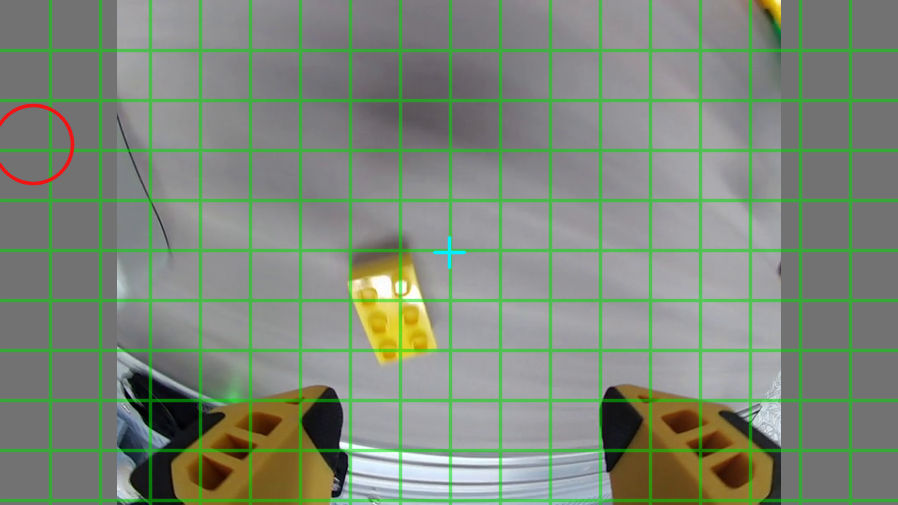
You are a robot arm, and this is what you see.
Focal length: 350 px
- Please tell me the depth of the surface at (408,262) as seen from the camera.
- around 15.8 centimetres
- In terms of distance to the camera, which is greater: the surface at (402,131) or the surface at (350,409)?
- the surface at (350,409)
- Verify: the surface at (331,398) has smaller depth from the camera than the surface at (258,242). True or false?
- true
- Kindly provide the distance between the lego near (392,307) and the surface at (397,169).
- around 6.3 centimetres
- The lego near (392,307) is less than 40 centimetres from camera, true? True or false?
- true
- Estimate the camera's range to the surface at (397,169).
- around 15.6 centimetres
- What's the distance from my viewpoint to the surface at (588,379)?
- around 23.2 centimetres
